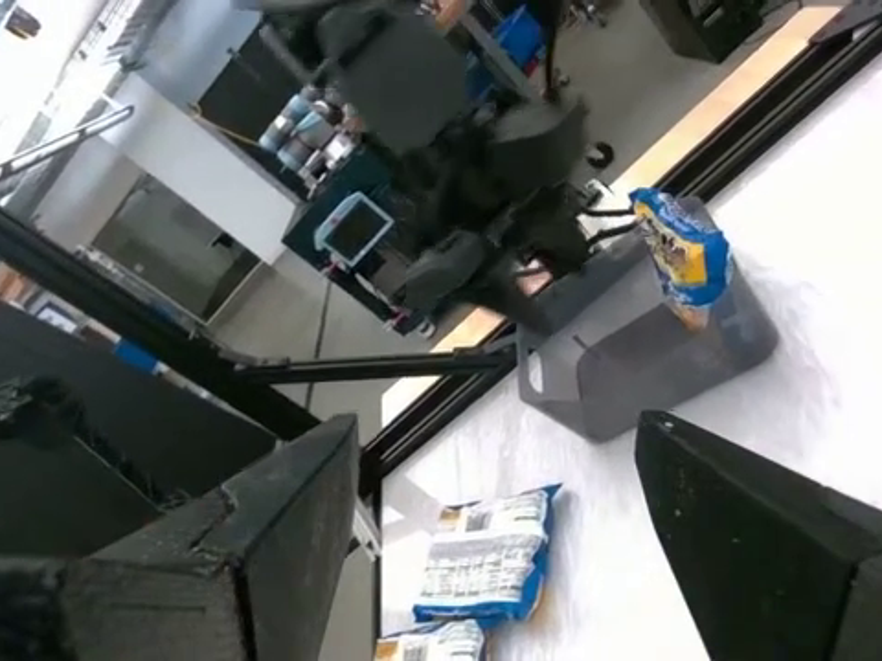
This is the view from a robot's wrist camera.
Measure the gap from the fingertips to the blue-and-yellow packet near (682, 248).
Answer: 356 millimetres
